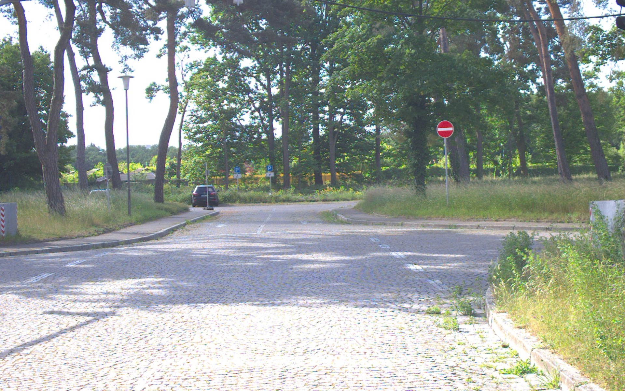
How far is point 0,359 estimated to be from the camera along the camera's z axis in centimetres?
994

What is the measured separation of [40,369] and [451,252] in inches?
530

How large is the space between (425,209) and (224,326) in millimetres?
29163

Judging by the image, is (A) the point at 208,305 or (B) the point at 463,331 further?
(A) the point at 208,305

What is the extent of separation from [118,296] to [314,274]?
365cm

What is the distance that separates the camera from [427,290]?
14.8 meters

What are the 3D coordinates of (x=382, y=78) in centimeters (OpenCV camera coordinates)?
(284, -441, 4386)

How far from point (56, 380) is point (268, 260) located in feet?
39.1

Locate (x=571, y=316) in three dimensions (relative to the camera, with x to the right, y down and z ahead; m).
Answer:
(2.28, 1.08, 9.74)

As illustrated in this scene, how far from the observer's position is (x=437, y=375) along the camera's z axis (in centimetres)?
875

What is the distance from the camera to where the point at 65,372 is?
357 inches

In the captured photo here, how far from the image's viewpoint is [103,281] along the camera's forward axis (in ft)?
57.1

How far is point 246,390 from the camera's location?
26.5ft

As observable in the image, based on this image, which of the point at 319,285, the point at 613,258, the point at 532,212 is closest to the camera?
the point at 613,258

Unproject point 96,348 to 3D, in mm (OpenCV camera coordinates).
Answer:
(-2005, 1454, 10432)

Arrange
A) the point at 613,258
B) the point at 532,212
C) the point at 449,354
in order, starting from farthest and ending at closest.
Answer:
1. the point at 532,212
2. the point at 613,258
3. the point at 449,354

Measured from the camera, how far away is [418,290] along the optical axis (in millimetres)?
14905

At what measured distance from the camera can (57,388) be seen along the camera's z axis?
27.4 feet

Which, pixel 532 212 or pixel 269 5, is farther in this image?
pixel 269 5

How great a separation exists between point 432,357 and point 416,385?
1.33 metres

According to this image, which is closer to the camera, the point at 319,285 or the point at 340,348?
the point at 340,348

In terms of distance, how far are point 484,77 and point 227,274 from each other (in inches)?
935

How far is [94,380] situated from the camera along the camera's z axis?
861cm
